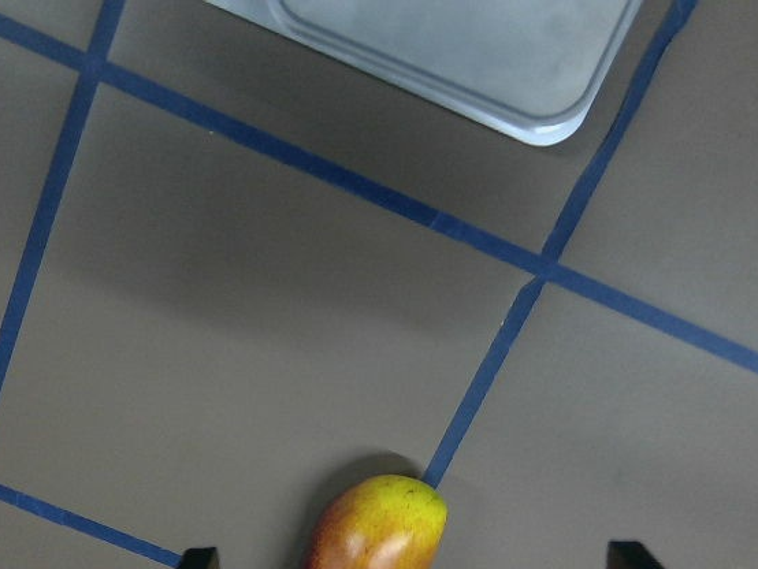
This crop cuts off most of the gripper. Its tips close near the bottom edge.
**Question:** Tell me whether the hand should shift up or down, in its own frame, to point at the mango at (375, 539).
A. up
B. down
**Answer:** B. down

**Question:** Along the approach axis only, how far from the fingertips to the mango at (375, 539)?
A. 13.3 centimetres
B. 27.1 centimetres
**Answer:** A. 13.3 centimetres

